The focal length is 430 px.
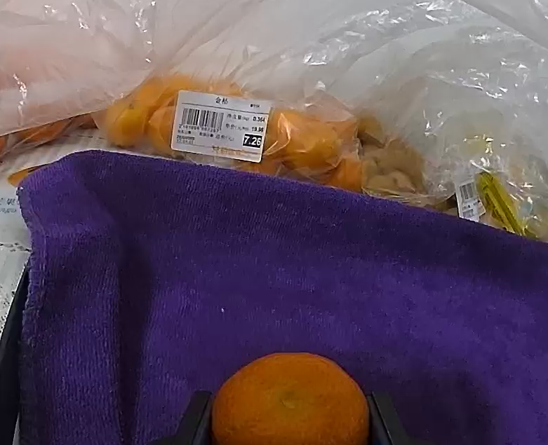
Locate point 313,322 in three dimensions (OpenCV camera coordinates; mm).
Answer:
(17, 42, 178)

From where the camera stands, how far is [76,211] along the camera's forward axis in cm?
14.1

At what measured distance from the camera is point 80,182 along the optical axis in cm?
15.6

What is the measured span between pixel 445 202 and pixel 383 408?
0.185 meters

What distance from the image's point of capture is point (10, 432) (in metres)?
0.086

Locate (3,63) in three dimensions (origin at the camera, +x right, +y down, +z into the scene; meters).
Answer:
(-0.114, -0.073, 0.149)

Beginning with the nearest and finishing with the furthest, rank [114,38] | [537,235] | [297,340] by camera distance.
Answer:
[114,38] < [297,340] < [537,235]

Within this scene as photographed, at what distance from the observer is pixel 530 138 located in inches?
8.83

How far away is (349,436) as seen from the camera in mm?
89

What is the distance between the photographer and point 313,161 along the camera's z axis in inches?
9.93

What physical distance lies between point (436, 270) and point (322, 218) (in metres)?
0.076

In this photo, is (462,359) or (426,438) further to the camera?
(462,359)

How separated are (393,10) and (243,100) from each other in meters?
0.101

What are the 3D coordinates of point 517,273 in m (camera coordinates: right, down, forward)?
(0.153, 0.027, 0.240)

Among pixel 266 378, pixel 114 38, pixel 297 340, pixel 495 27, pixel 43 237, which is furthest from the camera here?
pixel 495 27

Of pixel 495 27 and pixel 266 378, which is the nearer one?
pixel 266 378

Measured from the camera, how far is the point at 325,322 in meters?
0.180

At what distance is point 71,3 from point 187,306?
5.05 inches

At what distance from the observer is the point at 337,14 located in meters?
0.194

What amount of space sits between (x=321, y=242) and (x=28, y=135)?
0.182 meters

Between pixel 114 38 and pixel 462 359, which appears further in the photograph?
pixel 462 359

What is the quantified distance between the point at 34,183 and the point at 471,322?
21.8cm

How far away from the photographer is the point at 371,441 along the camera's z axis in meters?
0.095
